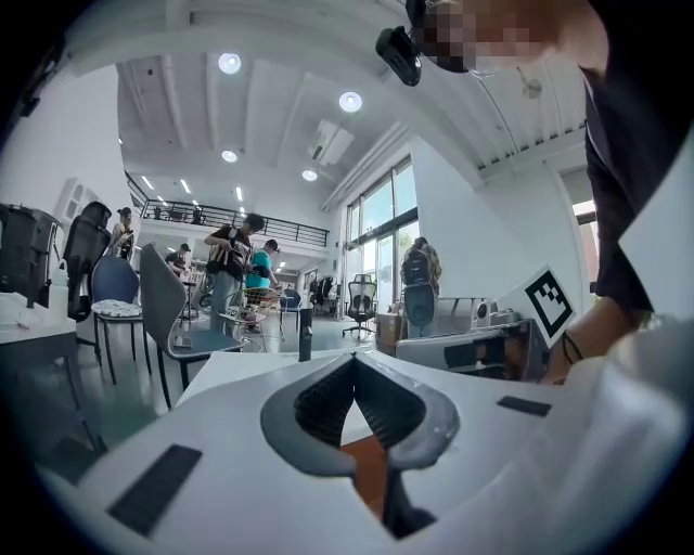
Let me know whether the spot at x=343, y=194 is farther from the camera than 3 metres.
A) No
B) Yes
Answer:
B) Yes
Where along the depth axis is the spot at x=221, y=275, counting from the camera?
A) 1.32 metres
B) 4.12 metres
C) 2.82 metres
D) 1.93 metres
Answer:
A) 1.32 metres
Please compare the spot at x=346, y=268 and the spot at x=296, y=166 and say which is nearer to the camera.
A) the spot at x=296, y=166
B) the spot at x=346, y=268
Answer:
B) the spot at x=346, y=268
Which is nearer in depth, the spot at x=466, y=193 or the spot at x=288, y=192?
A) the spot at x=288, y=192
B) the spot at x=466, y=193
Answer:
B) the spot at x=466, y=193
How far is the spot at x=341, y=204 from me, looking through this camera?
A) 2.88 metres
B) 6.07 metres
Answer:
B) 6.07 metres
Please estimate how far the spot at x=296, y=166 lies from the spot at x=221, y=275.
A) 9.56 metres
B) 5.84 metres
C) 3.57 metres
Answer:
B) 5.84 metres
